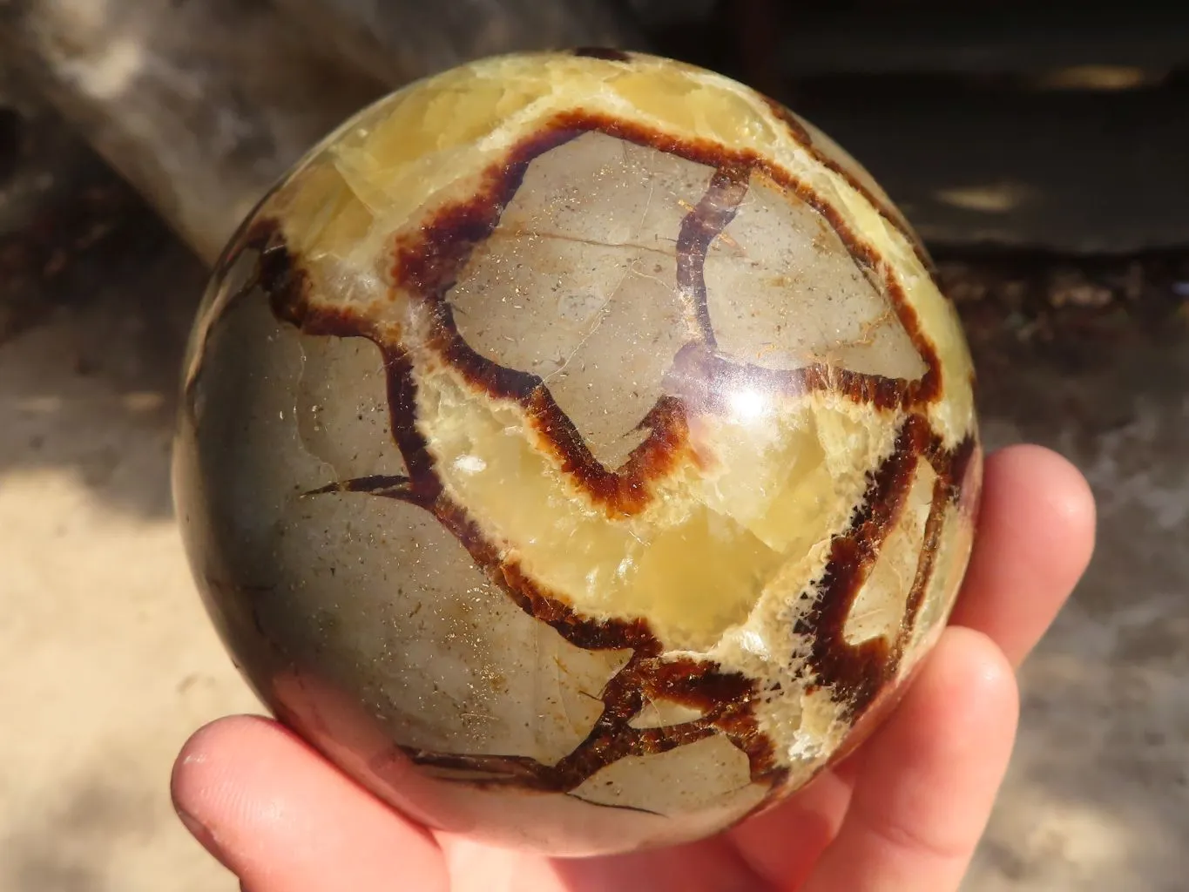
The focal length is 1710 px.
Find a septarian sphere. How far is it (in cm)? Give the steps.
Location: (579, 449)
Opposite edges: (264, 200), (888, 699)
Span in pixels = √((888 - 264)² + (699 - 200)²) = 799 px
Real span ≈ 8.7 cm
Distance = focal length · real span / span in pixels = 1710 · 8.7 / 799 = 18.6 cm
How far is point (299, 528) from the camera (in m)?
0.186
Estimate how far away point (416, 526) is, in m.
0.181
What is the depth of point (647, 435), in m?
0.179
